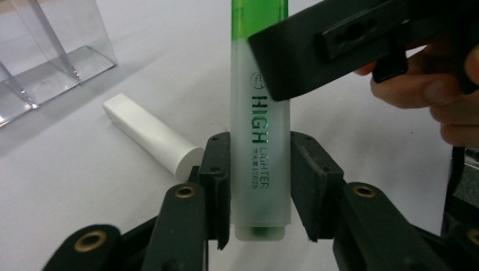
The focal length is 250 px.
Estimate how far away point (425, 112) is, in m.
0.232
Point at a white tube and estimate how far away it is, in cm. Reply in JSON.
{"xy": [172, 149], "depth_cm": 16.0}
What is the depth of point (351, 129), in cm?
21.3
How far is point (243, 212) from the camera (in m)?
0.084
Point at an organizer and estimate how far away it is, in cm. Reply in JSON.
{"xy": [55, 45], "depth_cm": 19.5}
